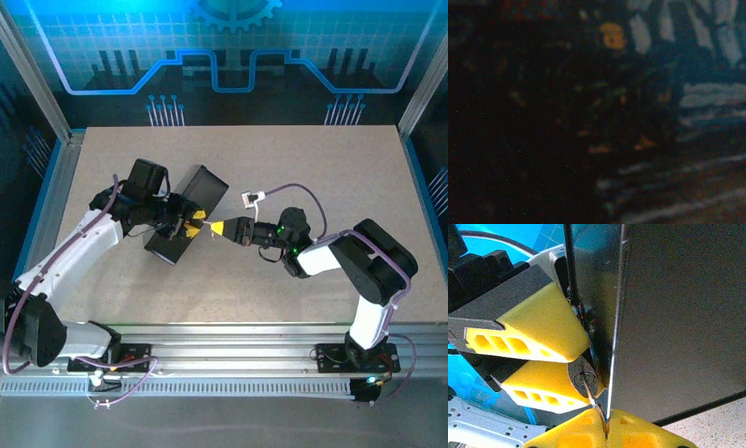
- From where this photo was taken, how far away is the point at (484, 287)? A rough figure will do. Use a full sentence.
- Seen from the camera, the point at (484, 287) lies at a depth of 136 mm.
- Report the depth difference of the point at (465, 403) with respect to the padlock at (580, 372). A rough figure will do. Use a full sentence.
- Compared with the padlock at (580, 372), the point at (465, 403) is farther from the lens by 297 mm.
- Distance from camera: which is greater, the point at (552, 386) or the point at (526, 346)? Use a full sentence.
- Looking at the point at (552, 386) and the point at (526, 346), the one further back is the point at (552, 386).
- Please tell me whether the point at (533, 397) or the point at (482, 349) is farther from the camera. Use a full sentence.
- Ranking the point at (533, 397) and the point at (482, 349) by depth, the farther comes out as the point at (533, 397).
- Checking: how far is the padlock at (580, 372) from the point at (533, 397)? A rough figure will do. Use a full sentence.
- The straight-line distance between the padlock at (580, 372) and the point at (533, 397) is 46 mm.
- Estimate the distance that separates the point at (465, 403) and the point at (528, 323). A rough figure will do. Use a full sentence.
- The Euclidean distance from the point at (465, 403) to the point at (528, 323) measures 393 mm.
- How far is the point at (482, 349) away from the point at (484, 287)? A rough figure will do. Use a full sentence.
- From the point at (482, 349) to the point at (484, 287) it is 44 mm.
